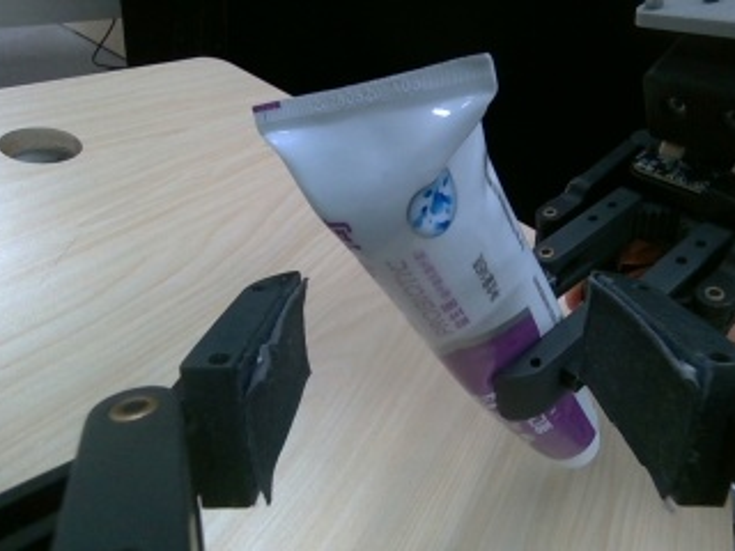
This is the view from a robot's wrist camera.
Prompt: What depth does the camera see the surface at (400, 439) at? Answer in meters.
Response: About 0.268 meters.

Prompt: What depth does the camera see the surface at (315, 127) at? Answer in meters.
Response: About 0.095 meters.

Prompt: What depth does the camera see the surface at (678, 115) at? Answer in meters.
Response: About 0.167 meters.

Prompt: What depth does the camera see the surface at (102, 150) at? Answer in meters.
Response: About 0.391 meters.

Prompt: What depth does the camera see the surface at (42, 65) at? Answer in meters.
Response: About 1.584 meters.

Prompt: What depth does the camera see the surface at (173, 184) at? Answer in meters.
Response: About 0.383 meters.

